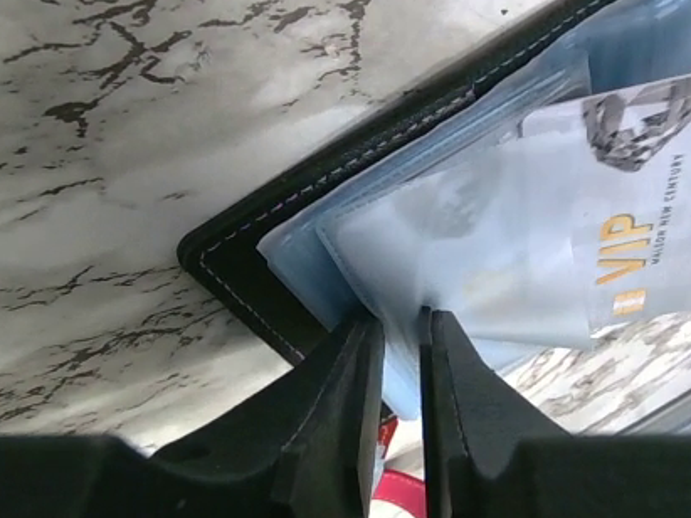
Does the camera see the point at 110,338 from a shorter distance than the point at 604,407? yes
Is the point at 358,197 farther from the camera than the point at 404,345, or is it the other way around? point at 404,345
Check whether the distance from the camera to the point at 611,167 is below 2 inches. no
